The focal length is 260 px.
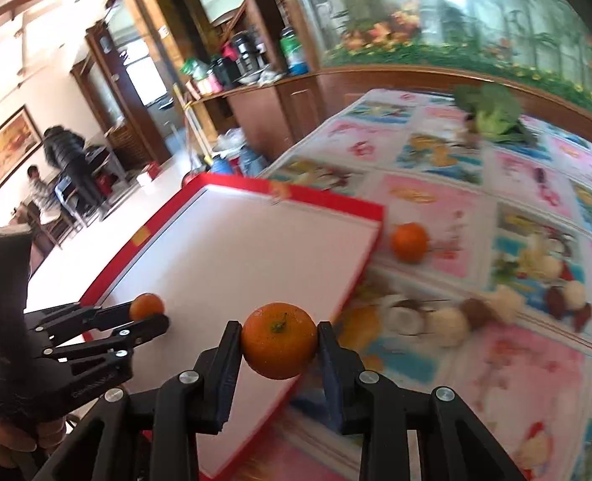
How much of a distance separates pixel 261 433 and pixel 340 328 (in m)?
0.094

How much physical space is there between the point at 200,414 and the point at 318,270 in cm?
16.8

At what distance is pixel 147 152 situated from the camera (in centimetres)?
305.1

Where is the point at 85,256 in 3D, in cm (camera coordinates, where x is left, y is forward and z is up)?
(217.3, 203.7, -11.9)

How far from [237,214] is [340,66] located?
1.299 meters

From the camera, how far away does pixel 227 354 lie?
0.281 feet

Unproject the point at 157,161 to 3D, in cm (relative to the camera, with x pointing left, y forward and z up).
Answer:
(191.1, 315.1, 115.6)

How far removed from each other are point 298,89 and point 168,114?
3515 mm

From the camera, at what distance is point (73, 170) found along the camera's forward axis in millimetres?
2155

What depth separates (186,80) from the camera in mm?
1555

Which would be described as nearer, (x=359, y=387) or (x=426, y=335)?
(x=359, y=387)

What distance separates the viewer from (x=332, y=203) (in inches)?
9.81

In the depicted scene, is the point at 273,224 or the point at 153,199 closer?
the point at 273,224

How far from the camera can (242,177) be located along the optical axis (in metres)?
0.305

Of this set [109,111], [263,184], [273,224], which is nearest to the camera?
[273,224]

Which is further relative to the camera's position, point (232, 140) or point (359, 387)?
point (232, 140)

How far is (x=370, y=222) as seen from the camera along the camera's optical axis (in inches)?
9.17

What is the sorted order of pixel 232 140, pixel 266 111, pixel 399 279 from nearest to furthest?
pixel 399 279, pixel 266 111, pixel 232 140

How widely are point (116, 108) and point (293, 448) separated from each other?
4373 mm

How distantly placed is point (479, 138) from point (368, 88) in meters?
1.026

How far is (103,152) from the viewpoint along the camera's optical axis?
2614mm

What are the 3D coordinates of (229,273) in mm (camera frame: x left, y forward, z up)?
(61, 234, -30)

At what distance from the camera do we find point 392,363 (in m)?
0.151
